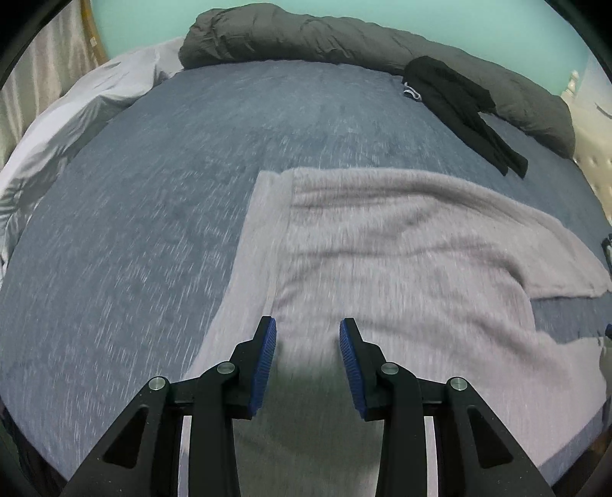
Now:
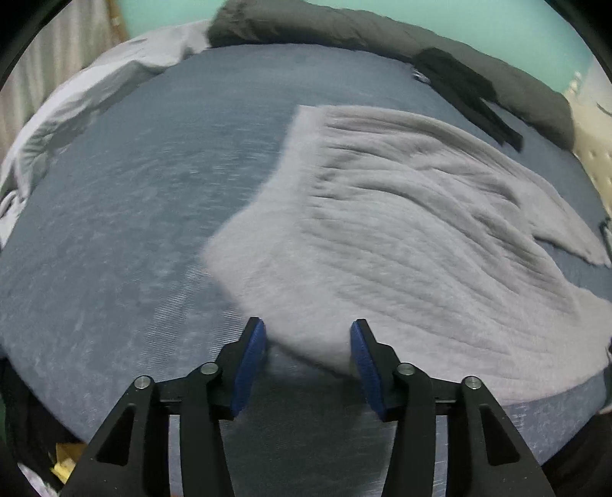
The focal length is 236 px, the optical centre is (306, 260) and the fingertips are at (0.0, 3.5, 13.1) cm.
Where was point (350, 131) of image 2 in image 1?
[324, 209]
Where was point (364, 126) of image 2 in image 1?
[340, 200]
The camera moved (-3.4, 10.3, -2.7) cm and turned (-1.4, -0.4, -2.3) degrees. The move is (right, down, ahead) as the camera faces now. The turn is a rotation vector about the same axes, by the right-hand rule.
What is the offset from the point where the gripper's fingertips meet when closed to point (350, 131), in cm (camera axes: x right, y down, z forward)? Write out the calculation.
In image 1: (324, 209)
Lens distortion: too large to triangulate
Depth by eye ≈ 25.5 cm
Right of the camera ≈ 5.4 cm
Down from the camera ≈ -15.8 cm
From the fingertips = (right, down, depth) − fingertips = (5.4, -15.8, 25.5) − (0.0, 3.5, 13.1) = (5.4, -19.3, 12.4) cm
If I closed now, would that point be between the fingertips? no
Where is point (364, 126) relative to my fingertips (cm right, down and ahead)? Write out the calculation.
In image 1: (340, 200)
Lens distortion: too large to triangulate
Depth by eye ≈ 25.8 cm
Right of the camera ≈ 7.3 cm
Down from the camera ≈ -16.9 cm
From the fingertips = (right, down, depth) − fingertips = (7.3, -16.9, 25.8) − (0.0, 3.5, 13.1) = (7.3, -20.4, 12.7) cm
If I closed now, would that point be between the fingertips? no
